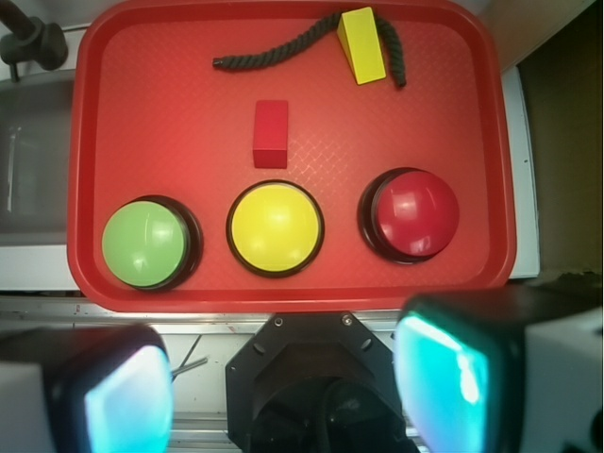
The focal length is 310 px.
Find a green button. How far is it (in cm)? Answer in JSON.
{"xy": [145, 244], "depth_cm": 25.1}
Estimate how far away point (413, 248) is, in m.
0.258
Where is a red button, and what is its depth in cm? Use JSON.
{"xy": [411, 213], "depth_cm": 25.5}
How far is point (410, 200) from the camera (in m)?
0.255
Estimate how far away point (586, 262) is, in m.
0.248
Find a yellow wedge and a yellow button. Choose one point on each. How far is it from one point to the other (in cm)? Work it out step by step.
Yellow wedge: pixel (362, 45), depth ≈ 28.2 cm
Yellow button: pixel (276, 229), depth ≈ 25.2 cm
Gap in the image plane ≈ 18.9 cm
Depth gap = 28.2 - 25.2 = 3.0 cm
Straight-line distance = √(gap in the image plane² + depth gap²) = √(18.9² + 3.0²) = 19.1 cm
